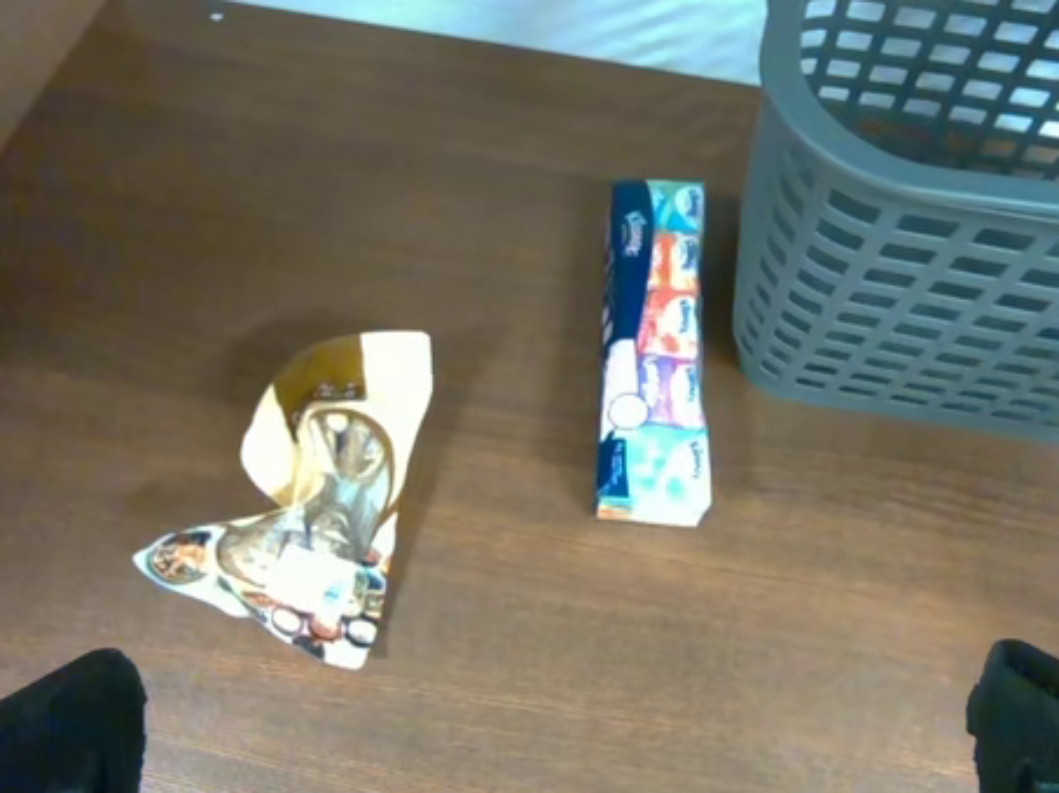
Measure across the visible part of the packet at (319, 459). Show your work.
Physical size ≈ 19.4 cm
Edges: (246, 617), (378, 333)
Size in the image = √((378 - 246)² + (617 - 333)²) = 313 px
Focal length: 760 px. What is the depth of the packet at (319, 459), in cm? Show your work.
Distance = focal length × physical size / size in the image = 760 × 19.4 / 313 = 47.1 cm
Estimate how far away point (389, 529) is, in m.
0.502
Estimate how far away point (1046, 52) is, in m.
0.579
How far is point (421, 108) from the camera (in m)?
0.689
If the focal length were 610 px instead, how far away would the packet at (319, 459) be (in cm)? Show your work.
Distance = focal length × physical size / size in the image = 610 × 19.4 / 313 = 37.8 cm
